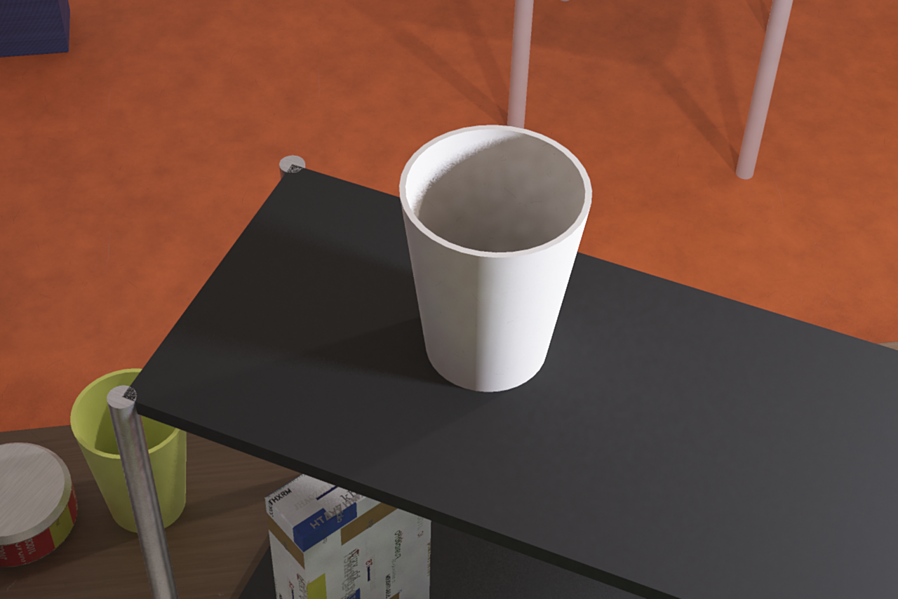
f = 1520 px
The point at [763, 253] has a depth from the camera of 2.330 m.
The distance from the camera to the cup at pixel [492, 211] comes out to 0.753 m.
Looking through the camera, the point at [240, 598] is about 1.006 m away.
The picture puts the point at [259, 560] at a depth of 1.038 m.
Along the camera's viewing axis, the point at [492, 554] is 1.033 m out.
The camera sees the point at [337, 581] at a depth of 0.893 m.
